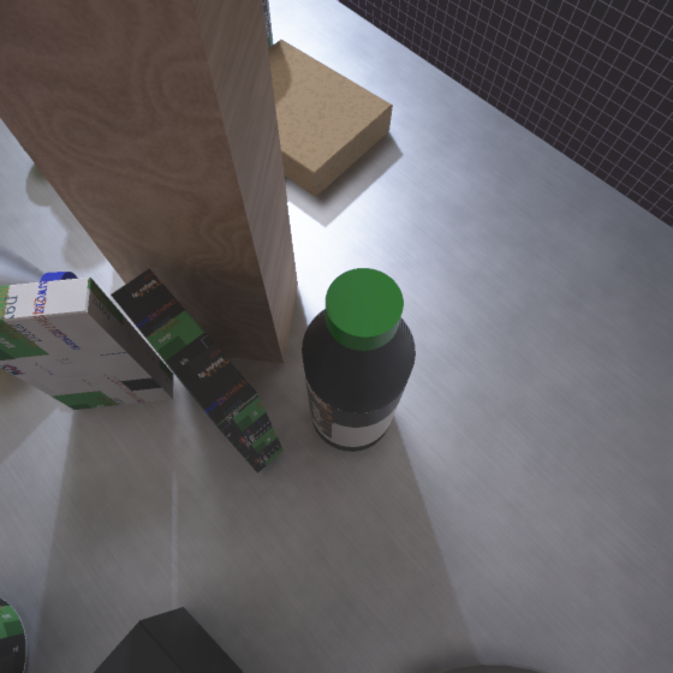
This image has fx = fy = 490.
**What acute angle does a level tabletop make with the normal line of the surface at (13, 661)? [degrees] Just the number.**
0

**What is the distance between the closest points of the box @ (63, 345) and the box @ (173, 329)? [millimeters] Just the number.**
6

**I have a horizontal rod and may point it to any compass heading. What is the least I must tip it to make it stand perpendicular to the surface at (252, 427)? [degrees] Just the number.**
0

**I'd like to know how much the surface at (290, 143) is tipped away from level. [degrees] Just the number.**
0

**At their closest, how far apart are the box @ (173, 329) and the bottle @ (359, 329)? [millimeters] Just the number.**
24

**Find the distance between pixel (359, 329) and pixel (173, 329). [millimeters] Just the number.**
88

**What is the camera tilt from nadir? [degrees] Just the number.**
25

